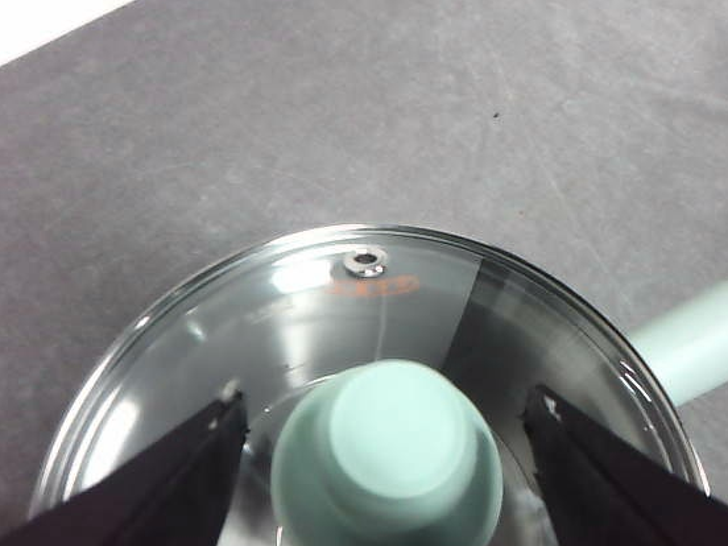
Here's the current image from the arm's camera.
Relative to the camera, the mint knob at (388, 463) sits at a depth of 108 mm.
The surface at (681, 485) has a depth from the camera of 81 mm.
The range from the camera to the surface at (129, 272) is 346 mm.
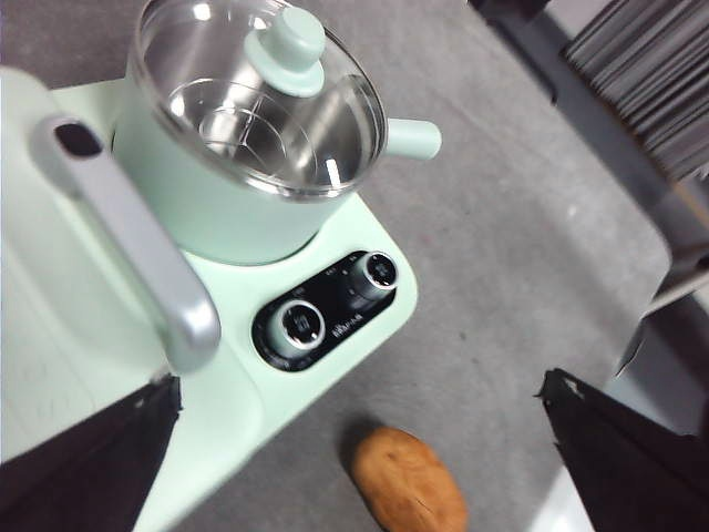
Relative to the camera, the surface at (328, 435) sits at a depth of 379 mm.
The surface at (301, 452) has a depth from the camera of 362 mm.
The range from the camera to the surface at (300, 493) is 349 mm.
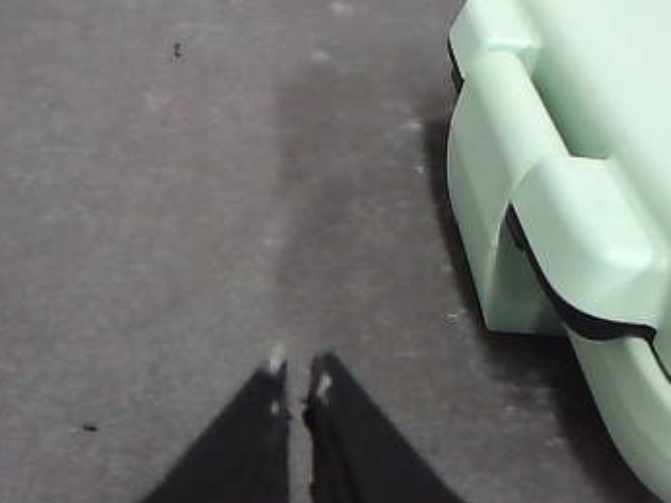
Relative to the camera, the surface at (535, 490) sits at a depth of 266 mm.
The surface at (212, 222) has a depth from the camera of 340 mm.
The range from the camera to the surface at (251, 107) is 414 mm.
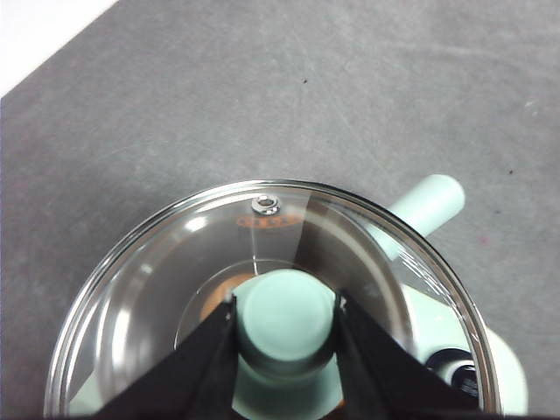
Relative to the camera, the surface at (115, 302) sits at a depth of 155 mm.
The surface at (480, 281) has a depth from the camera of 359 mm.
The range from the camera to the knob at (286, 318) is 109 mm.
